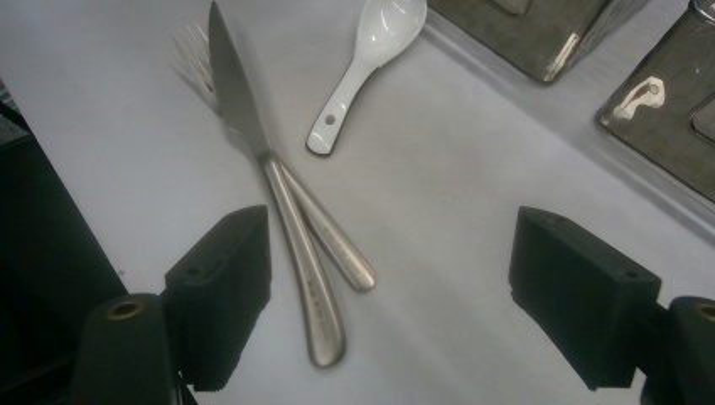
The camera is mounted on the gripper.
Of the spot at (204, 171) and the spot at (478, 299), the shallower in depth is the spot at (478, 299).
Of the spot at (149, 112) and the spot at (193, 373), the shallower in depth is the spot at (193, 373).
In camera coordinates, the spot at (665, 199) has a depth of 0.20 meters.
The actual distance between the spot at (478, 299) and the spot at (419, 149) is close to 0.09 meters.
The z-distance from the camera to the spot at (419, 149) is 0.22 meters.
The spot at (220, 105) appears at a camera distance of 0.21 meters.
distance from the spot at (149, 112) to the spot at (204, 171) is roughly 0.06 meters
